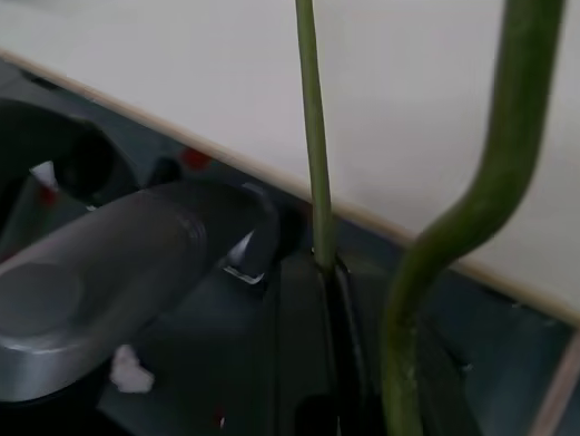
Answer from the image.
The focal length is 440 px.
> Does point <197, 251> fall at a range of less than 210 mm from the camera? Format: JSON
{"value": false}
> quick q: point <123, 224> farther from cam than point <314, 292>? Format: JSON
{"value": true}
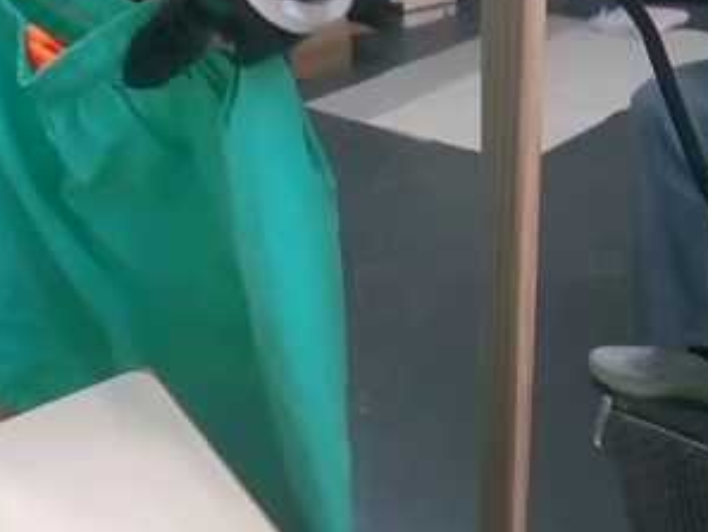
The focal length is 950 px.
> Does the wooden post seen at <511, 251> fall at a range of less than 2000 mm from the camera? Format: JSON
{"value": true}
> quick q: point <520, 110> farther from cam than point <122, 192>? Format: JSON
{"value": true}
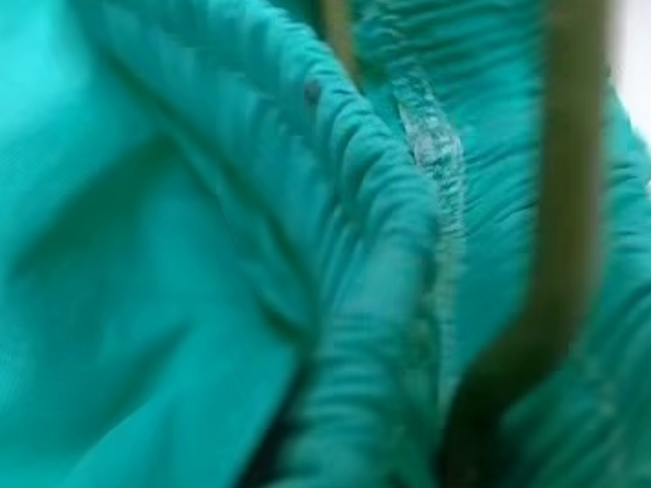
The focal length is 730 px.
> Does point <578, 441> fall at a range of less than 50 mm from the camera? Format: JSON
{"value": false}
